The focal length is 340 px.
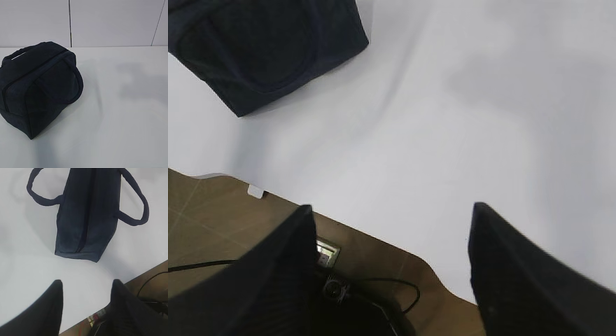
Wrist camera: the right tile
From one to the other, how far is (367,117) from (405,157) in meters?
0.085

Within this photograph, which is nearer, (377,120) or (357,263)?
(377,120)

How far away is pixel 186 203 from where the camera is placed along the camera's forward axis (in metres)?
1.243

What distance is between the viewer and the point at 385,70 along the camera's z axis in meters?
0.523

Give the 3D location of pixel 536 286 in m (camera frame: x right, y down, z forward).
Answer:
(0.030, 0.027, 0.072)

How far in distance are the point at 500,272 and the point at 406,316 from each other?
3.878 feet

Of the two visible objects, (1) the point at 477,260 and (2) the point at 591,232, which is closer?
(1) the point at 477,260

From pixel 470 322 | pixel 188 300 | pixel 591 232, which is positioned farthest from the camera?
pixel 470 322

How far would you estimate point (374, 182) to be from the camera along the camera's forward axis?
1.580 feet

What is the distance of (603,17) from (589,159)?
8.48 inches

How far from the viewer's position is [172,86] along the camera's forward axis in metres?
0.557

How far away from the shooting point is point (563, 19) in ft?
1.668

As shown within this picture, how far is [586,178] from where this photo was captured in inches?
17.69

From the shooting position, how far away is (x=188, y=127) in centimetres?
53.7

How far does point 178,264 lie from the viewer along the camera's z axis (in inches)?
46.93

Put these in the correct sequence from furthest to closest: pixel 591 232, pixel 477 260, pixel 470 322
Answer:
1. pixel 470 322
2. pixel 591 232
3. pixel 477 260

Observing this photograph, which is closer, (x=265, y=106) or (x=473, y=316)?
(x=265, y=106)

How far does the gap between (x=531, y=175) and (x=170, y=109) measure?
1.811ft

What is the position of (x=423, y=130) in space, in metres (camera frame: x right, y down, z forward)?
(0.044, -0.035, 0.492)

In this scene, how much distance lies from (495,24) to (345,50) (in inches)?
8.95

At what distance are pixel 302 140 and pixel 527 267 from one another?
1.519 ft

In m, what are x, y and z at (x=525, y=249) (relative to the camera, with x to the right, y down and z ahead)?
(0.034, 0.024, 0.089)

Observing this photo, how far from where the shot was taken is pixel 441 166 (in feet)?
1.562
